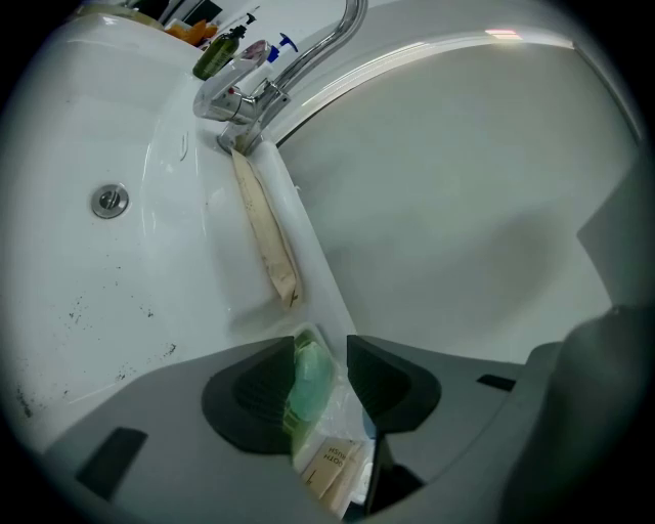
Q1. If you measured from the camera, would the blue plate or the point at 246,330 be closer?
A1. blue plate not visible

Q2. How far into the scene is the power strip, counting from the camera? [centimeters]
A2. not found

Q3. Depth estimate for the beige strip, please. [centimeters]
A3. 15.3

